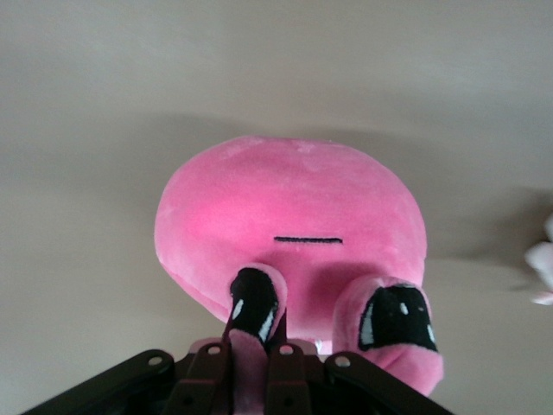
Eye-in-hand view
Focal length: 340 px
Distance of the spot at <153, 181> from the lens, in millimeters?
428 millimeters.
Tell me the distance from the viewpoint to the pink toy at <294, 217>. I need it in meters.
0.189 meters.
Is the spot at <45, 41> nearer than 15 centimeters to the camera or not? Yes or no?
No.
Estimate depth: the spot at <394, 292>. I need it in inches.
6.2 inches.
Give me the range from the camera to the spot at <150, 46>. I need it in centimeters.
36.7 centimeters.
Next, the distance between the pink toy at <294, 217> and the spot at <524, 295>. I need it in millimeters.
498 millimeters.
